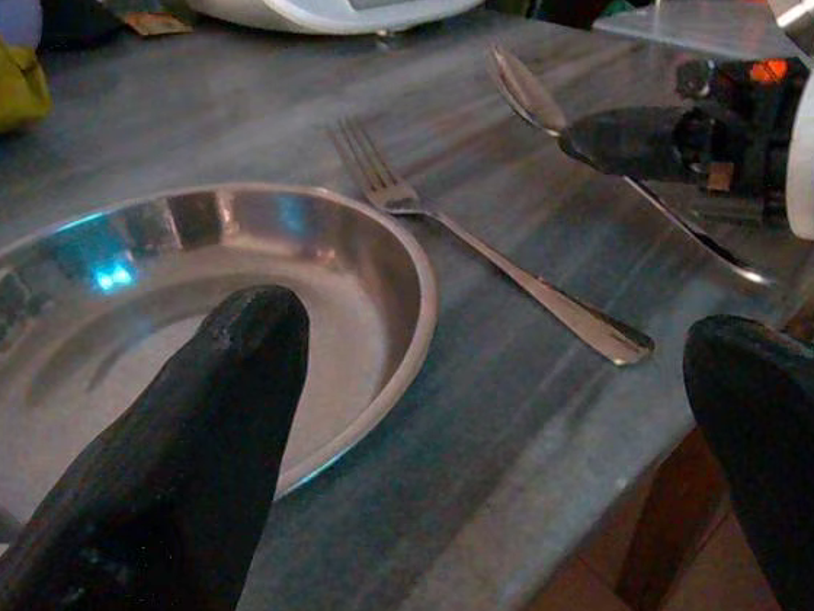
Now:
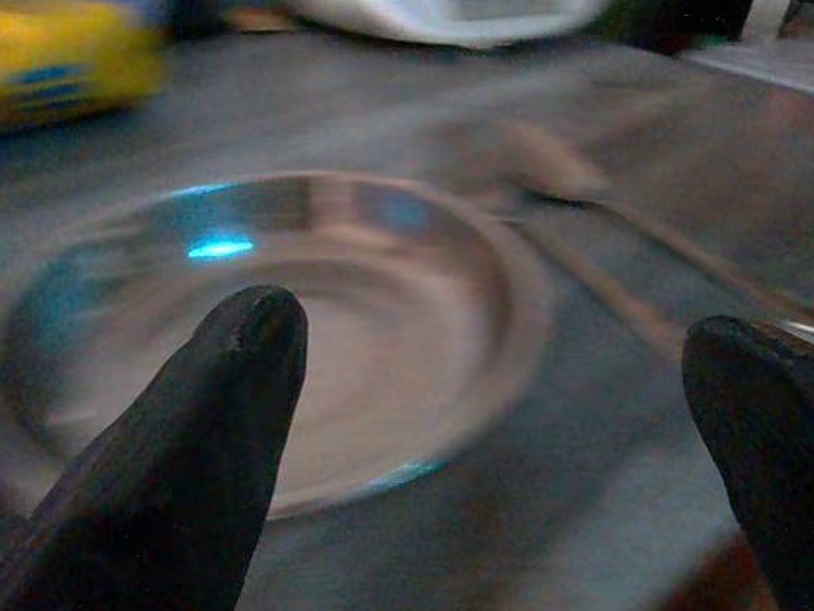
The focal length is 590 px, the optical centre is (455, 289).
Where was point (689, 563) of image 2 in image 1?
[596, 524]
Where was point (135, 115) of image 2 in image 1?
[25, 139]
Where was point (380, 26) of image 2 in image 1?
[281, 21]
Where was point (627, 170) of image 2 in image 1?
[533, 147]
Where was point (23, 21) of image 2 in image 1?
out of view
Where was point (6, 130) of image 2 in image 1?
out of view
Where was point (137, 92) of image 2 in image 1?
[22, 115]
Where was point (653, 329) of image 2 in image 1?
[559, 303]
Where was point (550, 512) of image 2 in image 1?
[463, 495]
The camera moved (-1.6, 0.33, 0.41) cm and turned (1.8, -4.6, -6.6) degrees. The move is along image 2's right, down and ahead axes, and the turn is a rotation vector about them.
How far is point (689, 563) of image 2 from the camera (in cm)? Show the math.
In image 1: (596, 524)
Lens distortion: small
Without the rotation = (596, 524) rotated by (-1.8, 4.6, 6.6) degrees = (619, 569)
Shift in x = 619 - 689 = -70 px
Pixels from centre = 619 - 455 = 164 px
Depth = (focal length * move right - pixels from centre * move ahead) / shift = (590 * (-1.6) - 164 * 0.41) / (-70) = (-944 - 67.24) / (-70) = -1011.24 / (-70) = 14.4 cm
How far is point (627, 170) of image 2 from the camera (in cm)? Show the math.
In image 1: (533, 147)
Lens distortion: small
Without the rotation = (533, 147) rotated by (-1.8, 4.6, 6.6) degrees = (596, 177)
Shift in x = 596 - 627 = -31 px
Pixels from centre = 596 - 455 = 141 px
Depth = (focal length * move right - pixels from centre * move ahead) / shift = (590 * (-1.6) - 141 * 0.41) / (-31) = (-944 - 57.81) / (-31) = -1001.81 / (-31) = 32.3 cm
